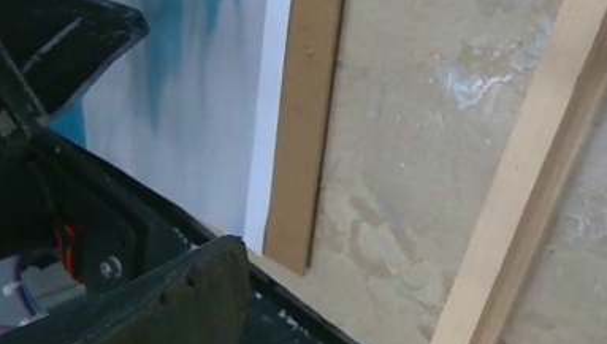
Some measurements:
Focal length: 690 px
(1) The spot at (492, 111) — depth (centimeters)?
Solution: 24.9 cm.
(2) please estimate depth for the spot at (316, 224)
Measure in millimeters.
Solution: 331 mm.
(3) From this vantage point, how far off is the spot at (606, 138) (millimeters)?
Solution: 220 mm.
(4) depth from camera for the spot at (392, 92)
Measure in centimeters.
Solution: 27.9 cm.
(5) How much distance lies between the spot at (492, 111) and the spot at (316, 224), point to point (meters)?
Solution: 0.113 m.
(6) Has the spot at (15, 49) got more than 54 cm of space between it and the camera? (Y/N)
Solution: N.
